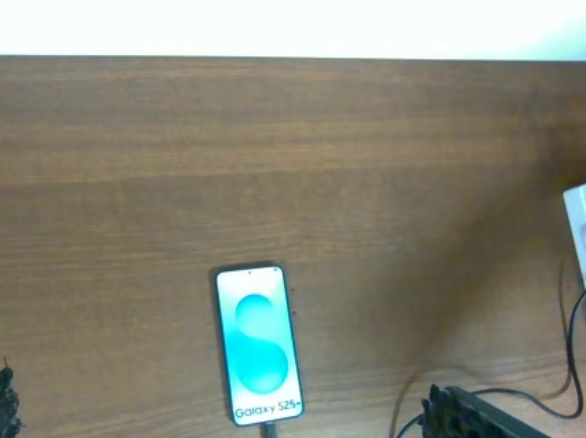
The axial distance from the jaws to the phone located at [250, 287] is 34.1 centimeters.
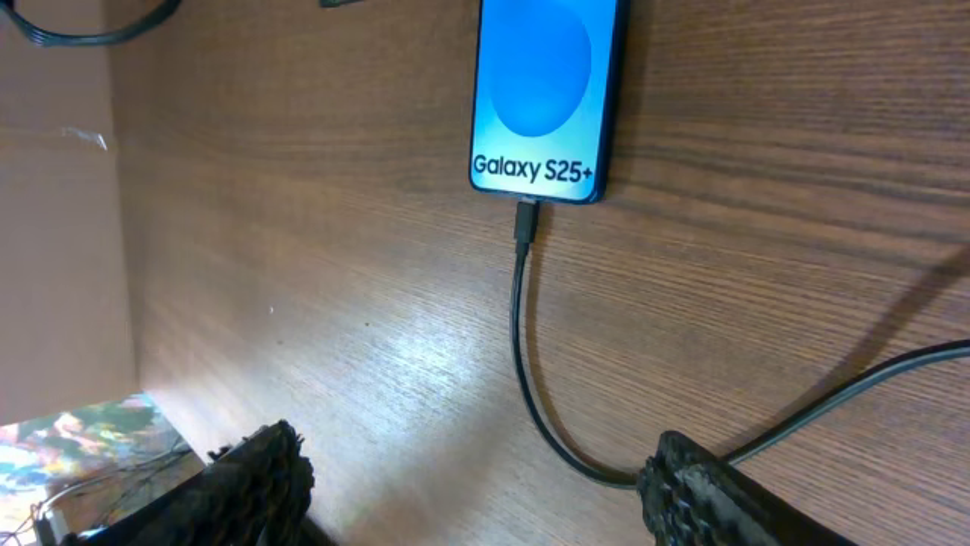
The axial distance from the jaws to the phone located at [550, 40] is 15.8 centimeters.
